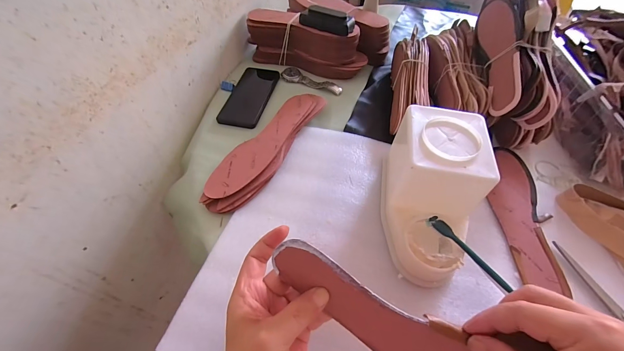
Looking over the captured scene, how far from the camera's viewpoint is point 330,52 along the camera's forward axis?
572 millimetres

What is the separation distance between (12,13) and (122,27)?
117 millimetres

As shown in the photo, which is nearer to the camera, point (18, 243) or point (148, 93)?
point (18, 243)

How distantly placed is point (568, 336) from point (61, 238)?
534 millimetres

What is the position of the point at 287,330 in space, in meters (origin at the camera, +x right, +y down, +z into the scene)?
(-0.019, 0.123, 0.224)

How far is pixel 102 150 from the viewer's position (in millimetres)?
394

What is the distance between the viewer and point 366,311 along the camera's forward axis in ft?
0.82

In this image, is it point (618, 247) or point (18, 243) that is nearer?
point (18, 243)

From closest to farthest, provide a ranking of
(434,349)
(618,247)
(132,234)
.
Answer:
(434,349)
(618,247)
(132,234)

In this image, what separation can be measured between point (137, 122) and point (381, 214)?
38.9cm

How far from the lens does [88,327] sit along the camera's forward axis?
0.47m

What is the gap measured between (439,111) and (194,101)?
1.419 feet

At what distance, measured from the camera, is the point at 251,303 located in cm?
25.5

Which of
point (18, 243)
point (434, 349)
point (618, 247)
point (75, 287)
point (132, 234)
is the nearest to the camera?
point (434, 349)

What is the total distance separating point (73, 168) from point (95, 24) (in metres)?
0.18

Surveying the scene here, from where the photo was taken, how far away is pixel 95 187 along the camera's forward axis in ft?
1.32

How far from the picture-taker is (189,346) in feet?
0.99

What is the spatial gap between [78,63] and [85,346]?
0.45 m

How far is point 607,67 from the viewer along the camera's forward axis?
1.613ft

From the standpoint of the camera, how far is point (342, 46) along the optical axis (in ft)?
1.85

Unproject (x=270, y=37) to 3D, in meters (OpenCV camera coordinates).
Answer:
(-0.088, -0.292, 0.599)

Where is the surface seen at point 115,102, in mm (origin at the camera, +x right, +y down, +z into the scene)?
(-269, -100, 387)
